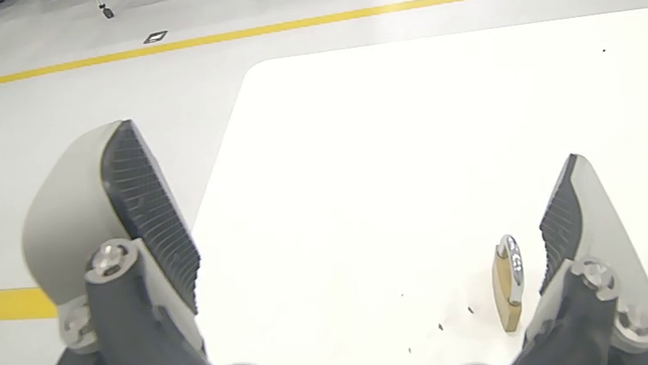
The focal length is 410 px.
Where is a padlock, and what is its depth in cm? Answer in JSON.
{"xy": [511, 283], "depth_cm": 23.8}
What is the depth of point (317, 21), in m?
2.133
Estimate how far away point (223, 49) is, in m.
2.086
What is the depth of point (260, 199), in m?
0.368
